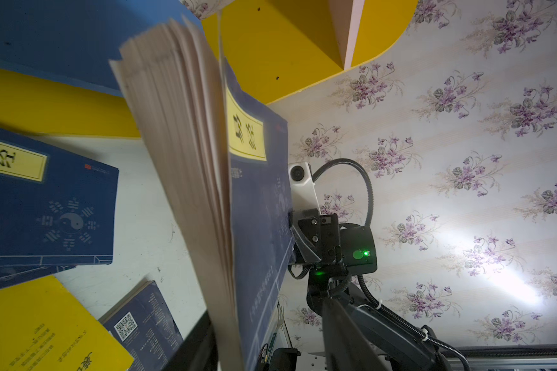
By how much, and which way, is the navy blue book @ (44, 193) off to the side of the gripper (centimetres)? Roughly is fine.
Left by 26 cm
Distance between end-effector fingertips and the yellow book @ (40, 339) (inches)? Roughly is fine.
11 in
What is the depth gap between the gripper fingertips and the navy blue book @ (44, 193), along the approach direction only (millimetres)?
156 mm
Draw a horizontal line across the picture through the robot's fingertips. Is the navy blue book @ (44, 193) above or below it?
Above
